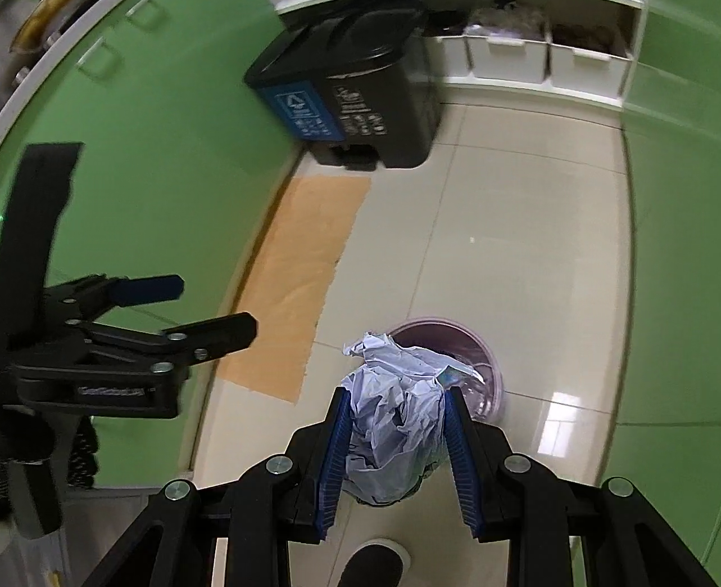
So how far away from us is the spot at pixel (258, 218) in this picture (cm)?
93.1
If you measured straight from the spot at pixel (451, 399) to the spot at pixel (257, 373) with a ruler, what would you get (cm)?
78.7
Quick one: depth of the spot at pixel (508, 163) (cm)?
77.6
Distance, the spot at pixel (422, 112) to the spot at pixel (309, 36) (cm)?
34.4
Estimate the camera's range to the spot at pixel (257, 373). (Unit: cm)
82.2
Checking: how far is the spot at pixel (422, 112) from my camera right now (cm)?
75.3
How far off is the spot at pixel (451, 399) from whoever took this picture (cm)?
10.9
